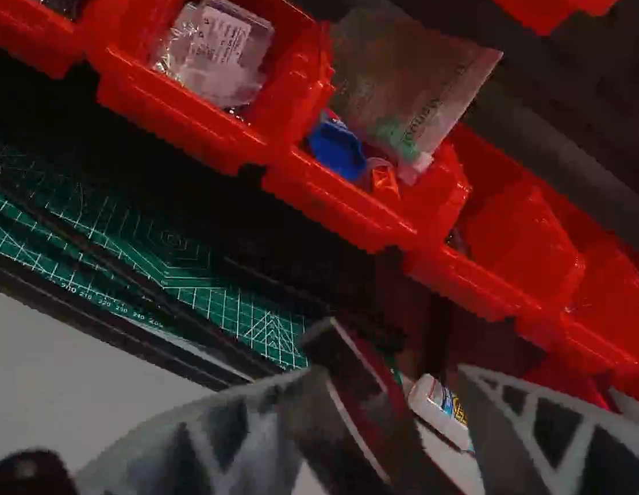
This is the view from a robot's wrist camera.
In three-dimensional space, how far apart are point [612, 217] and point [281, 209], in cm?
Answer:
Around 33.0 cm.
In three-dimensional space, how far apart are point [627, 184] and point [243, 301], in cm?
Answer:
Around 38.6 cm.
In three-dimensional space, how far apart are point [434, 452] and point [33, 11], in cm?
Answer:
Around 34.5 cm.
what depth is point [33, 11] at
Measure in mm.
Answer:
Around 253 mm.
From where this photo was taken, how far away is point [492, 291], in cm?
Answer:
Around 34.1 cm.
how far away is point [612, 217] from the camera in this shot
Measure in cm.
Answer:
Around 52.9 cm.
